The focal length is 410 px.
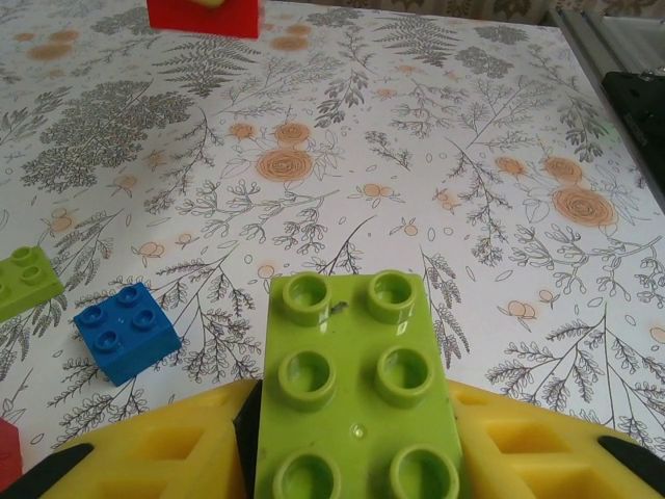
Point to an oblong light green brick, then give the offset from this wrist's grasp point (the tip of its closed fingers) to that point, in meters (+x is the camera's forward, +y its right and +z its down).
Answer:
(358, 390), offset (-0.025, 0.002, -0.011)

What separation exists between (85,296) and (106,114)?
186 mm

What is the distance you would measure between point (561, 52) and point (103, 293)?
1.619ft

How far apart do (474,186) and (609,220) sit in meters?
0.086

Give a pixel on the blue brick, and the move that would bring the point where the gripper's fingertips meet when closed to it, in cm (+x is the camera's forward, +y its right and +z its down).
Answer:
(126, 331), offset (7.7, -9.1, 0.0)

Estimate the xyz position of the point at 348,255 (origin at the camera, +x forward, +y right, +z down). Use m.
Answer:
(0.229, 0.007, 0.003)

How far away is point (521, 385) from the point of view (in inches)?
7.07

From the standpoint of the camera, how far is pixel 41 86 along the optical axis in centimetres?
35.1

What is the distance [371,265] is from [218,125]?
18.0 cm

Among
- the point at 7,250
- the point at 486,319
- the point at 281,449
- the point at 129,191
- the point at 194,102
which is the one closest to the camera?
the point at 281,449

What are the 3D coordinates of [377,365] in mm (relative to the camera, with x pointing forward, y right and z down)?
(68, 7, 19)

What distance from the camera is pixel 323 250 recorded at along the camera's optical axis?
0.231 metres

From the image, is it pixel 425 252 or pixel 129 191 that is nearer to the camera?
pixel 425 252

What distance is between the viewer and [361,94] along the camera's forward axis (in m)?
0.359

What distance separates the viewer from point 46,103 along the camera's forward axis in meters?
0.332

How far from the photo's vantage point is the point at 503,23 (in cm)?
49.2

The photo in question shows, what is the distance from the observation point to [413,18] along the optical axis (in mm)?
494

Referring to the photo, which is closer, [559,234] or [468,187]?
[559,234]

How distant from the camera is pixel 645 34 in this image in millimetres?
473
